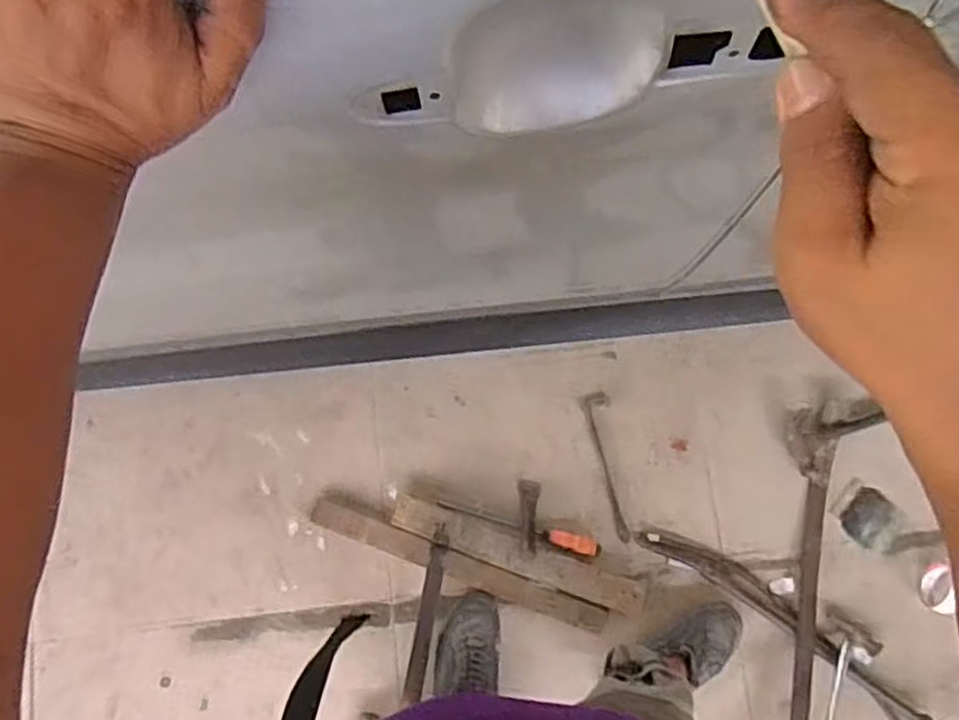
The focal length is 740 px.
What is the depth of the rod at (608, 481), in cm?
134.8
